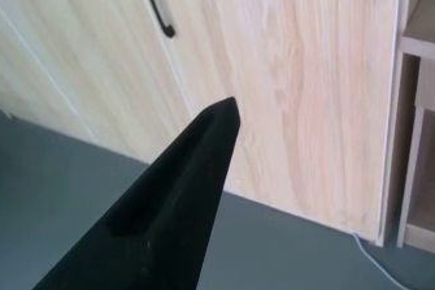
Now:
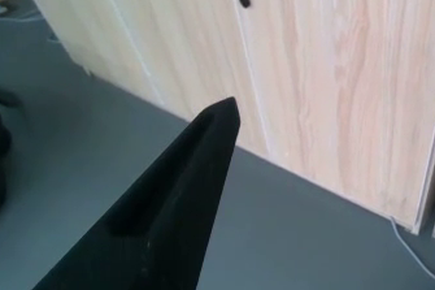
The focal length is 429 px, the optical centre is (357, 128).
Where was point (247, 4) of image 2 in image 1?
[171, 33]
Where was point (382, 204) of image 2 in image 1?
[342, 221]
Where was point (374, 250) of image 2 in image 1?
[340, 268]
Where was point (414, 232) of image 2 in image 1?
[379, 244]
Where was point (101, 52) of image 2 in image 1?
[20, 94]
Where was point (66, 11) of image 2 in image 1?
out of view
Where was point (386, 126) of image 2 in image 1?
[335, 146]
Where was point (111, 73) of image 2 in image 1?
[34, 114]
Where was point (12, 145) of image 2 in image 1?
out of view
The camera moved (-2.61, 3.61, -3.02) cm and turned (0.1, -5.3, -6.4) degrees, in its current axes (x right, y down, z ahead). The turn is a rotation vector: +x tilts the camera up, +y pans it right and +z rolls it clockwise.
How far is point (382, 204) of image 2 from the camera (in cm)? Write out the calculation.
Match in image 1: (342, 221)
Lens distortion: small
With the camera's turn undone = (342, 221) rotated by (-0.1, 5.3, 6.4) degrees = (371, 222)
Parallax in y = 222 - 204 = 18 px
Pixels from centre = 222 - 128 = 94 px
Depth = (focal length × move down - pixels from centre × move ahead) / parallax = (429 × 3.61 - 94 × (-3.02)) / 18 = (1548.69 - (-283.88)) / 18 = 1832.57 / 18 = 101.8 cm
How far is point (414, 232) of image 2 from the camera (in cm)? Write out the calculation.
Match in image 1: (379, 244)
Lens distortion: small
With the camera's turn undone = (379, 244) rotated by (-0.1, 5.3, 6.4) degrees = (406, 250)
Parallax in y = 250 - 232 = 18 px
Pixels from centre = 250 - 128 = 122 px
Depth = (focal length × move down - pixels from centre × move ahead) / parallax = (429 × 3.61 - 122 × (-3.02)) / 18 = (1548.69 - (-368.44)) / 18 = 1917.13 / 18 = 106.5 cm
